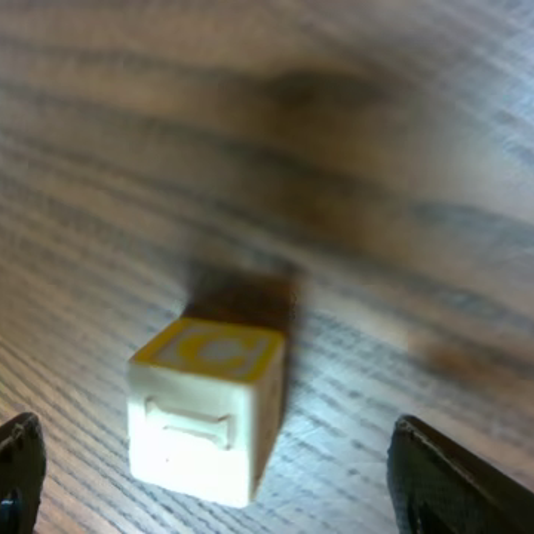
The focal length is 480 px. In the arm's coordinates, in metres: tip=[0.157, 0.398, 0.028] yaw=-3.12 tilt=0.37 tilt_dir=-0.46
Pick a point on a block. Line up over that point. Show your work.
Block: pixel (206, 371)
Spot straight below the gripper: (225, 420)
Gap right in the picture: about -0.005 m
Gap up in the picture: about 0.009 m
Picture right, in the arm's axes = (cos(yaw), sin(yaw)) = (cos(-3.12), sin(-3.12)) = (-1.000, -0.022)
Picture up, in the arm's axes = (-sin(yaw), cos(yaw)) = (0.022, -1.000)
Move = gap right * picture right + gap up * picture up = -0.005 * (-1.000, -0.022) + 0.009 * (0.022, -1.000) = (0.005, -0.009) m
Target = tip + move = (0.157, 0.398) + (0.005, -0.009) = (0.162, 0.389) m
Length of the move = sqrt(0.005^2 + (-0.009)^2) = 0.010 m
Lined up to begin with (within 0.02 m)? 0.010 < 0.02, so yes
